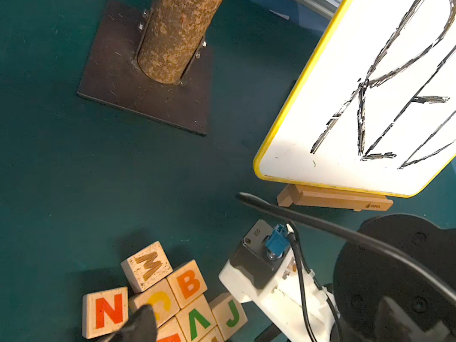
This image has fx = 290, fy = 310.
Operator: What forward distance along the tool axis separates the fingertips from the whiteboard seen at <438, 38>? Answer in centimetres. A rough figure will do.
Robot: 24 centimetres.
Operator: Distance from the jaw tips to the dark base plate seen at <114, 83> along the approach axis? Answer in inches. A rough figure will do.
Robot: 10 inches.
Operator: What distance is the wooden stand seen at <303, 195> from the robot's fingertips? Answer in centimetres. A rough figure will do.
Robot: 25 centimetres.
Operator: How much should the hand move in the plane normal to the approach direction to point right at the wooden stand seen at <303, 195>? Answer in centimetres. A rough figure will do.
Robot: Right by 5 centimetres, down by 12 centimetres.
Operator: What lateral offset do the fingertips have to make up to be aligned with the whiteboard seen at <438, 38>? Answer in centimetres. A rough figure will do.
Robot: Right by 17 centimetres.
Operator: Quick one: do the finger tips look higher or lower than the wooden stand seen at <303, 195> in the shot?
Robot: Lower.
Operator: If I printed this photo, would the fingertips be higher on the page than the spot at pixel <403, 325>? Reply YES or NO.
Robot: YES.
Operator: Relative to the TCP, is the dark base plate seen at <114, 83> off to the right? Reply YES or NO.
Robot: NO.
